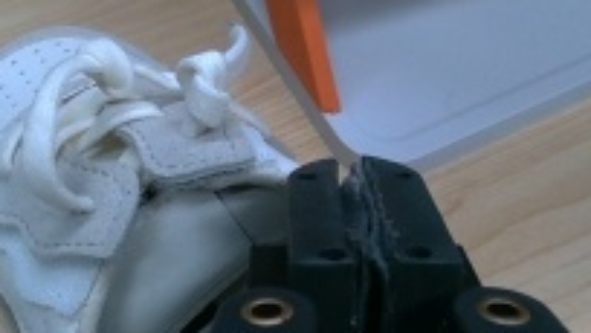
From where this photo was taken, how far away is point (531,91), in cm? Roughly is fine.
roughly 24 cm
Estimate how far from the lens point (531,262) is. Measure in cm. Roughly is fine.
roughly 21 cm
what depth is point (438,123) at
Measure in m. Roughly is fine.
roughly 0.23 m
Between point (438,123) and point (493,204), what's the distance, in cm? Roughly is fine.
roughly 3 cm
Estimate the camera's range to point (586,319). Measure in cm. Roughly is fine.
roughly 20 cm
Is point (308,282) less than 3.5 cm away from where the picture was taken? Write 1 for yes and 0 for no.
0
